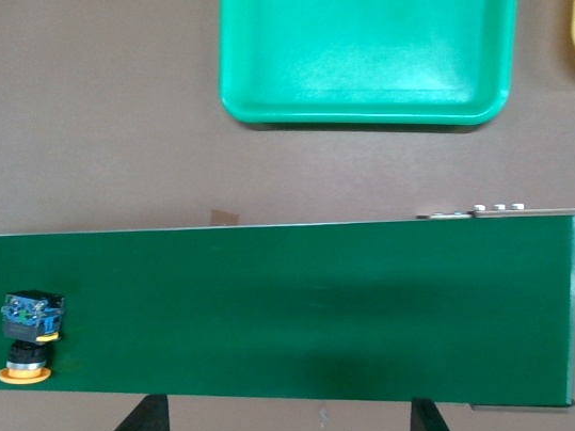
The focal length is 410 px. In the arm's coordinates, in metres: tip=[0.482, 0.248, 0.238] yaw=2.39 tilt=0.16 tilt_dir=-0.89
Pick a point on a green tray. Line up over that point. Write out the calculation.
Green tray: pixel (304, 61)
Spot straight below the gripper: (339, 310)
Error right in the image ≈ -0.038 m
Error up in the image ≈ 0.222 m
Image right, in the arm's axes = (cos(yaw), sin(yaw)) = (cos(2.39), sin(2.39)) = (-0.731, 0.683)
Image up, in the arm's axes = (-sin(yaw), cos(yaw)) = (-0.683, -0.731)
Move = error right × image right + error up × image up = -0.038 × (-0.731, 0.683) + 0.222 × (-0.683, -0.731) = (-0.124, -0.188) m
Goal = tip + move = (0.482, 0.248) + (-0.124, -0.188) = (0.358, 0.060) m
Length of the move = √((-0.124)² + (-0.188)²) = 0.225 m
Lined up already (within 0.02 m)? 0.225 ≥ 0.02, so no
